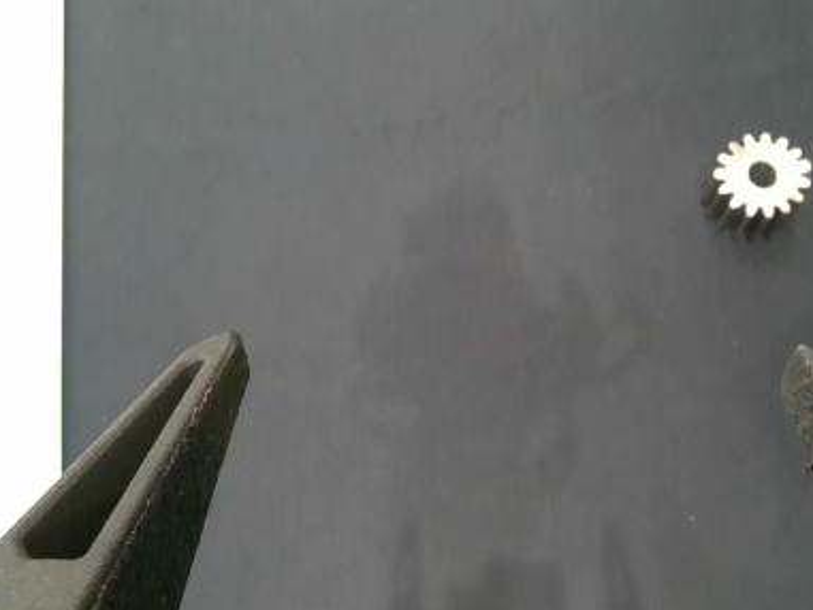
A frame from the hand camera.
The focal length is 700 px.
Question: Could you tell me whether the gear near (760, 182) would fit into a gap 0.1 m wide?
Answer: yes

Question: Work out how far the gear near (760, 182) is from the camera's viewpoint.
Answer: 38.6 cm

